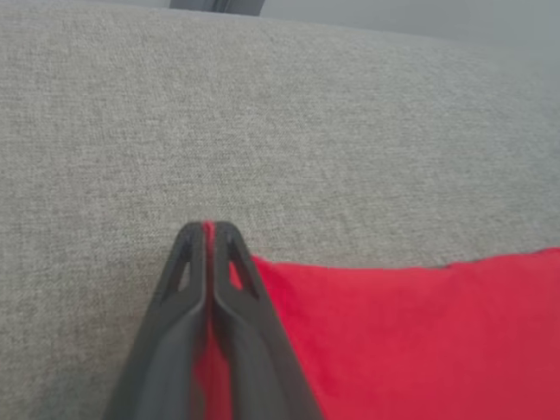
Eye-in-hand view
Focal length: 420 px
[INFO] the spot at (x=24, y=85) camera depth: 13.6 cm.
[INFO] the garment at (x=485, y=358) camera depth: 15.3 cm.
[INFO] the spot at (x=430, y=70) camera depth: 28.0 cm.
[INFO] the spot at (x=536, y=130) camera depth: 29.1 cm.
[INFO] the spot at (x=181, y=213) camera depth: 13.6 cm.
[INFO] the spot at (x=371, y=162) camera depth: 19.6 cm.
